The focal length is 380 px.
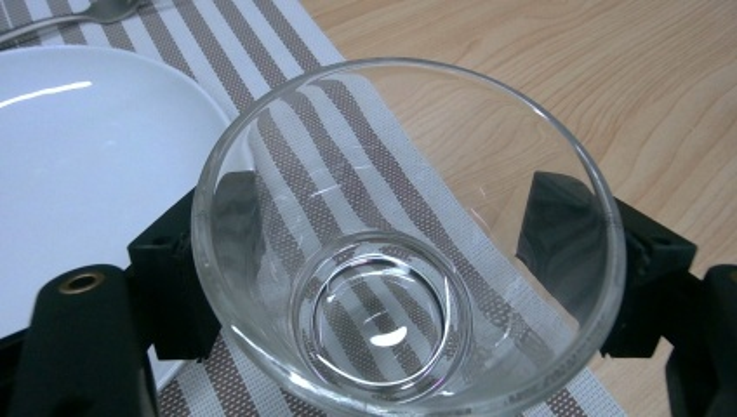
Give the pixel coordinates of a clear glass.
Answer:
[409,244]

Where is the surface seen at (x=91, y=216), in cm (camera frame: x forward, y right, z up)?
(18.1, -13.4, -0.4)

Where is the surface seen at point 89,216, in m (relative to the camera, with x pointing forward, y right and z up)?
(0.181, -0.135, -0.004)

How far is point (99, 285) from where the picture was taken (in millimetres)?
67

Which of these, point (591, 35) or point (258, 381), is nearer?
point (258, 381)

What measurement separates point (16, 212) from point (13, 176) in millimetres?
21

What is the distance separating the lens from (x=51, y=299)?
6.3 centimetres

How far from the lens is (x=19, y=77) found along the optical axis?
0.651 feet

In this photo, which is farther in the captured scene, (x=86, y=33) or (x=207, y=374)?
(x=86, y=33)

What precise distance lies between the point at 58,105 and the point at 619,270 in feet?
0.853

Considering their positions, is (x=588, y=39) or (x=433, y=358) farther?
(x=588, y=39)

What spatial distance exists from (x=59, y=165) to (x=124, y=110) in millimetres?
42

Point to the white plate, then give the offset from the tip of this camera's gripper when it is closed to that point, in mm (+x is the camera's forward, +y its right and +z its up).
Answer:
(89,157), offset (85, -149, 22)

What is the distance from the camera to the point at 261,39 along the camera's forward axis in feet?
0.775

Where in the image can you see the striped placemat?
(365, 157)

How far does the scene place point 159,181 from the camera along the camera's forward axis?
189 mm

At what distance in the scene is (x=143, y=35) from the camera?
0.764 feet

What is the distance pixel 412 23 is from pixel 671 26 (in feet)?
0.594

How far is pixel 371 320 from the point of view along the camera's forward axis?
0.163 meters

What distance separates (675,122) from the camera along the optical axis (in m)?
0.225
